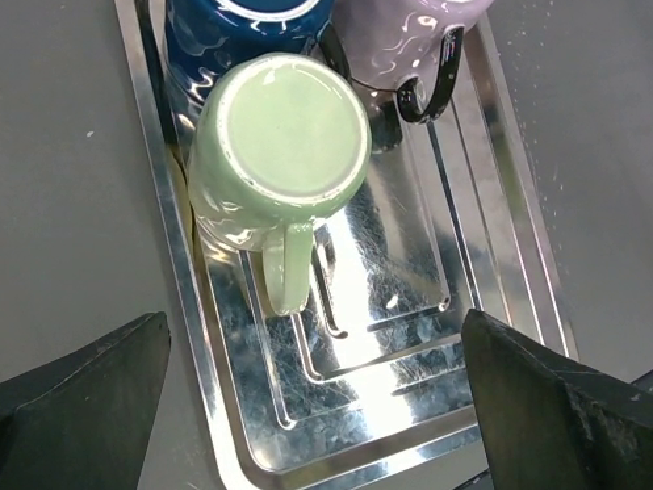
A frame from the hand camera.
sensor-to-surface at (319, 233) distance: 12.9 in
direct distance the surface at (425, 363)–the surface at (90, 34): 11.4 in
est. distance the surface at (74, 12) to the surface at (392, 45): 7.4 in
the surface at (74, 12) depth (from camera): 11.8 in
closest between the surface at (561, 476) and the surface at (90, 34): the surface at (561, 476)
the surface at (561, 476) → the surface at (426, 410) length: 10.0 in
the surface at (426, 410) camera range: 13.1 in
